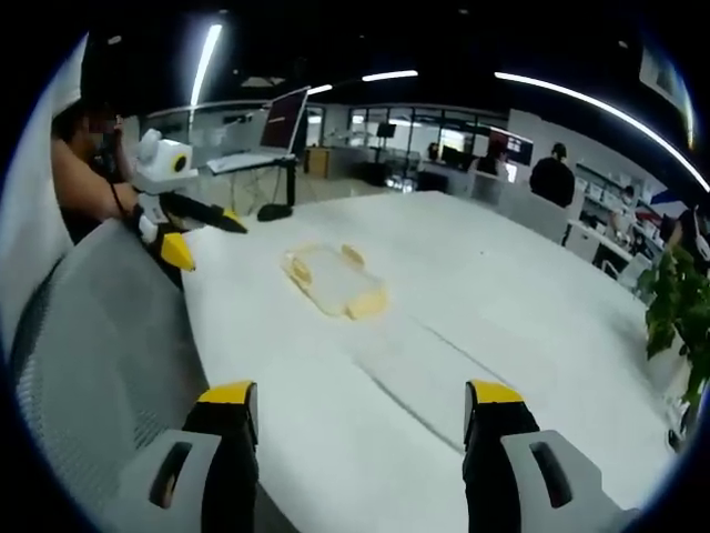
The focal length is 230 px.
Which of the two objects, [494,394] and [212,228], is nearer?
[494,394]

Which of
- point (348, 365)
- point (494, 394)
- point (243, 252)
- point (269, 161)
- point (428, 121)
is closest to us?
point (494, 394)

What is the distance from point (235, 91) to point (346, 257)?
224.64 inches

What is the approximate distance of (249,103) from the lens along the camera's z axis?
378.3 centimetres

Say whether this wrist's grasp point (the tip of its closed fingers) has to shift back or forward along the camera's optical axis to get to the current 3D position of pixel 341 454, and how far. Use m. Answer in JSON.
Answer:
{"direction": "forward", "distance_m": 0.025}

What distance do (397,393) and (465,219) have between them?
0.734 meters

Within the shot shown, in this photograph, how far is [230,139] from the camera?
387.7 cm

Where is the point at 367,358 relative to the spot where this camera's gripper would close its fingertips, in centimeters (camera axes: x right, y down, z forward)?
(-0.1, 3.7, 11.9)

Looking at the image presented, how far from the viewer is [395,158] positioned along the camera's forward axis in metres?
4.403

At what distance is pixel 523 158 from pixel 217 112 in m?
5.748

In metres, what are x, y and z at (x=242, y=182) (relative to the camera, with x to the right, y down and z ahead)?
(-0.560, -0.438, 0.977)

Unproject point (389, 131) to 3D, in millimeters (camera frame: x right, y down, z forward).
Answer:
(629, -2840, 4072)

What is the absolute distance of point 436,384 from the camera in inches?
8.70

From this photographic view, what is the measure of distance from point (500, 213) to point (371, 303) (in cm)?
132.8

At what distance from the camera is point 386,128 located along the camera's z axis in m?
4.053

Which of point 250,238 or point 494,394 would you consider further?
point 250,238

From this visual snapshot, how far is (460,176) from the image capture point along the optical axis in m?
3.378

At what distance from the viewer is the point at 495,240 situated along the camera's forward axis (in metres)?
0.631

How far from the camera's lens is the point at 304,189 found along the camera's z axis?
12.045 ft

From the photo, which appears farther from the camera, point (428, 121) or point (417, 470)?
point (428, 121)

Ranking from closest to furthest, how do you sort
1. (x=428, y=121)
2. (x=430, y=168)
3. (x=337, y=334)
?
(x=337, y=334)
(x=430, y=168)
(x=428, y=121)

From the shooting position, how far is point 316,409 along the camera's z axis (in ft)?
0.618

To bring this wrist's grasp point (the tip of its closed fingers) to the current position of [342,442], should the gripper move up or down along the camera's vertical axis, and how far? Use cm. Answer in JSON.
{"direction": "down", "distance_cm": 8.8}

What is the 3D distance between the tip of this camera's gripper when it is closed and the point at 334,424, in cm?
9.8

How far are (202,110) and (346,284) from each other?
18.845 feet

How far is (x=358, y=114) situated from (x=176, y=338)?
5.875 meters

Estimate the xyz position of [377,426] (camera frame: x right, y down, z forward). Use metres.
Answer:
(0.017, 0.138, 0.179)
